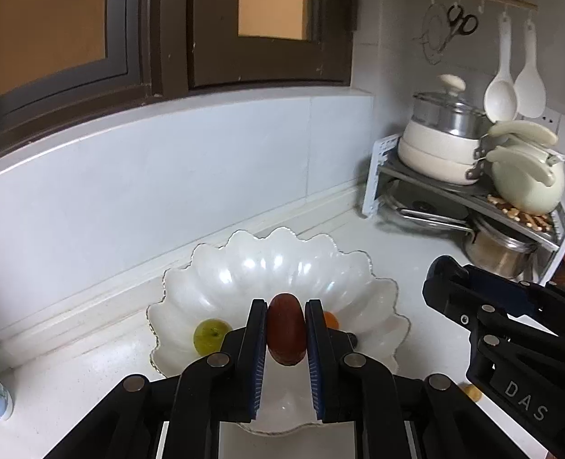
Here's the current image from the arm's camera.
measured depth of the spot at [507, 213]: 34.9 centimeters
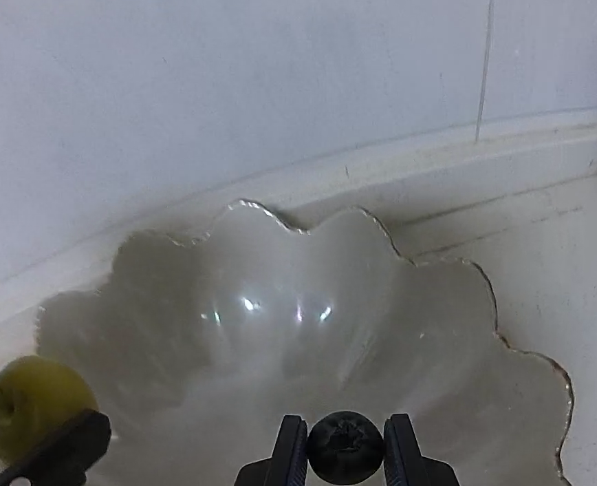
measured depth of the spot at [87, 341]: 21.2 centimeters
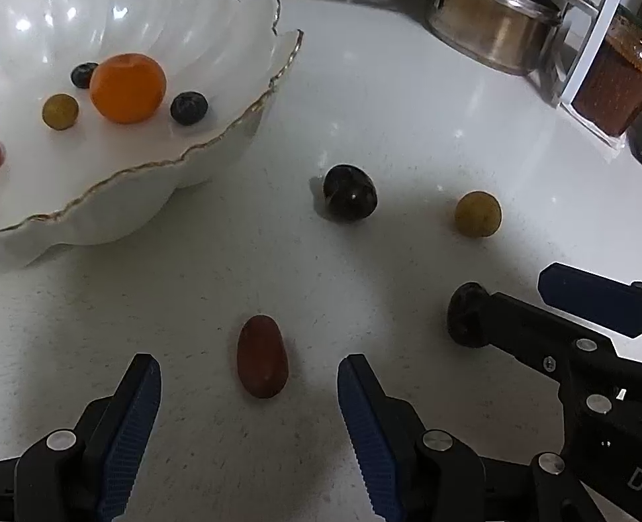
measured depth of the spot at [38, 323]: 14.0 centimeters
